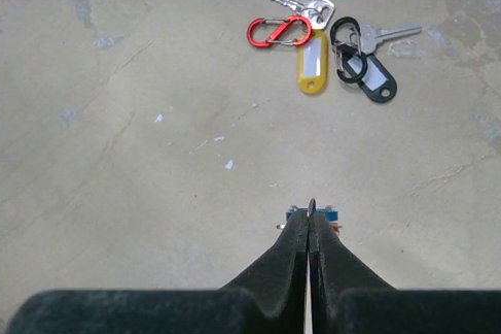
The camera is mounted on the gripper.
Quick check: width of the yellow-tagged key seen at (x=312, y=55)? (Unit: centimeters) 2 centimeters.
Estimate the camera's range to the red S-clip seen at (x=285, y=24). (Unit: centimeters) 30 centimeters.
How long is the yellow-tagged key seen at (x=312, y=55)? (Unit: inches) 2 inches.
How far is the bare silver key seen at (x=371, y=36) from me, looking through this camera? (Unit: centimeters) 29 centimeters.
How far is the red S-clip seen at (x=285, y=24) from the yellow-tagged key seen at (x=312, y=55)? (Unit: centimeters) 3 centimeters.
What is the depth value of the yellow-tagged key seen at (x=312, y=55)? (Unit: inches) 12 inches.
